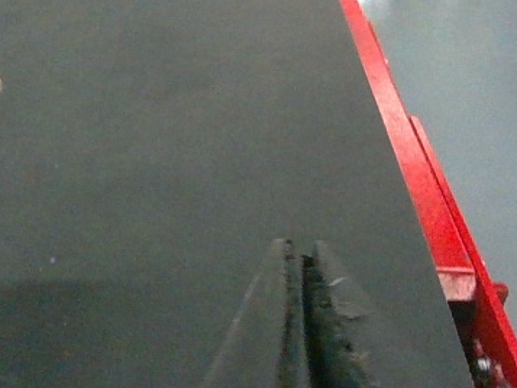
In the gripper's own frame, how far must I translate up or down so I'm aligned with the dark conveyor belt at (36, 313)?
232 mm down
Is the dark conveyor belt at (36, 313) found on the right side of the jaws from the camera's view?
no
